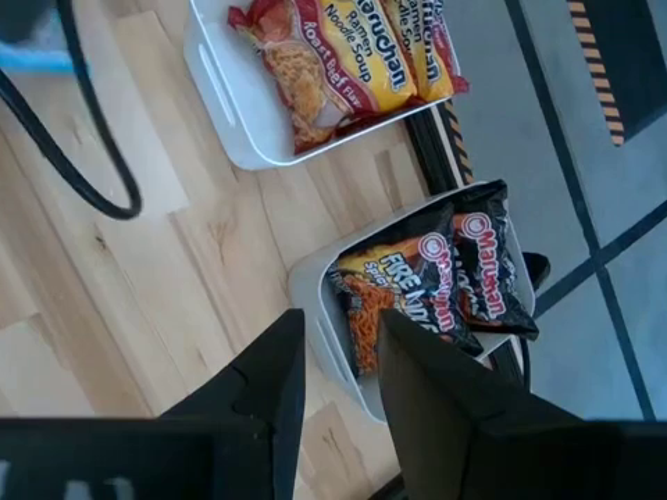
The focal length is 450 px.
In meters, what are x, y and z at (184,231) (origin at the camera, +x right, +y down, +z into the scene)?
(-0.120, -0.015, 0.355)

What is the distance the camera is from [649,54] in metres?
1.94

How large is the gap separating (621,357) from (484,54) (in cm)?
129.3

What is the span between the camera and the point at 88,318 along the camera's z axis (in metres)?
0.32

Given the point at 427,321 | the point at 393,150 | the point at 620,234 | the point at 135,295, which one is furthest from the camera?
the point at 620,234

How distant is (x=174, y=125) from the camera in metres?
0.35

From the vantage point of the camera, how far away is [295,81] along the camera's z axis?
0.36 metres

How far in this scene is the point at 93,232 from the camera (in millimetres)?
324

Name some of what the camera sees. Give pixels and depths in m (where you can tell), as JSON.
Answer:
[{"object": "white bin", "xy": [266, 132], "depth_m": 0.379}, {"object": "grey bin", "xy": [328, 300]}]

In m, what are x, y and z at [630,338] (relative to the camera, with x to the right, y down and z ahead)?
(1.183, 0.354, 1.881)

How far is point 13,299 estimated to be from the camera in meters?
0.30

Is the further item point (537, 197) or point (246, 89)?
point (537, 197)

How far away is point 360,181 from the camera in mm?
431

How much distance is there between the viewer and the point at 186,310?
14.02 inches

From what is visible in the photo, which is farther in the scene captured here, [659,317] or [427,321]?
[659,317]

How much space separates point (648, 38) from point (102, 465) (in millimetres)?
2469

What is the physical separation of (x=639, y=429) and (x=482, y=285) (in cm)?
37.2

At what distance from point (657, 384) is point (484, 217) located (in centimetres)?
209.8
